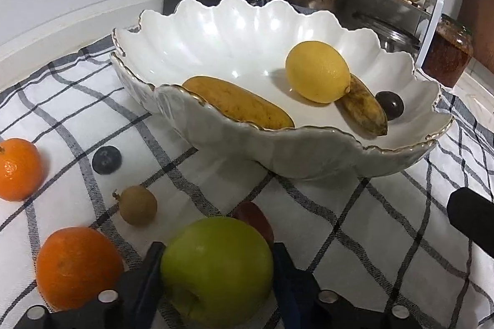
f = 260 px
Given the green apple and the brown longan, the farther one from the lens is the brown longan.
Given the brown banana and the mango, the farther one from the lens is the brown banana.
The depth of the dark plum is 18 cm.
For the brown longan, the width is 2 cm.
